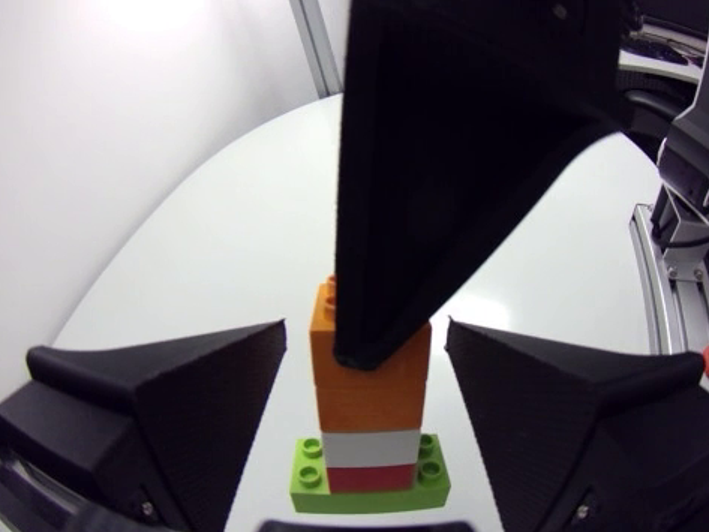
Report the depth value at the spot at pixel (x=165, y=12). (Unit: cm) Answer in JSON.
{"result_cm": 53.9}
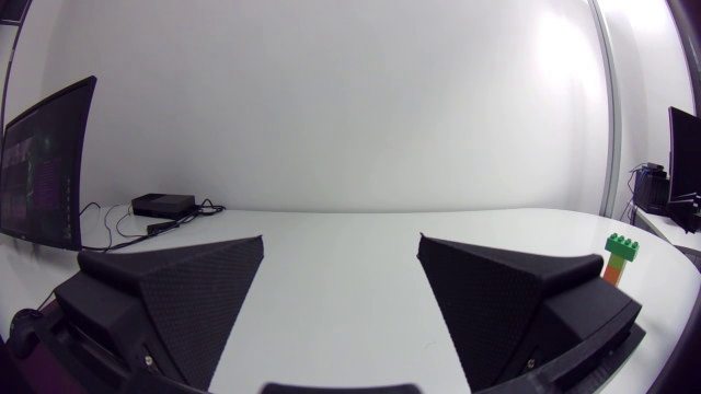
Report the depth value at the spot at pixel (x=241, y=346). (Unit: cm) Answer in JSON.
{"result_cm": 24.4}
